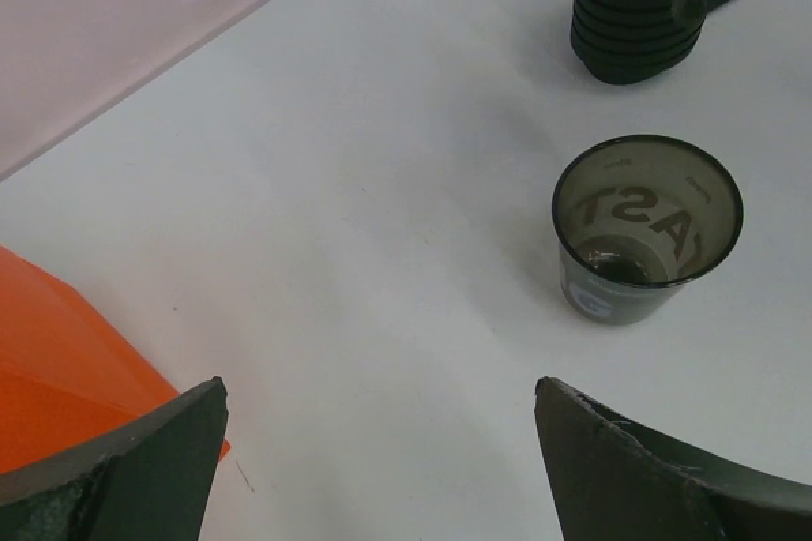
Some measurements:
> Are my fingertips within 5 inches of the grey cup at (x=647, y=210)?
no
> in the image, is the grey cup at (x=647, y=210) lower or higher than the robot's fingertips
higher
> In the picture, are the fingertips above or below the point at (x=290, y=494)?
above
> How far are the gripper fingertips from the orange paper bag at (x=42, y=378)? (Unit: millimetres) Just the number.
147
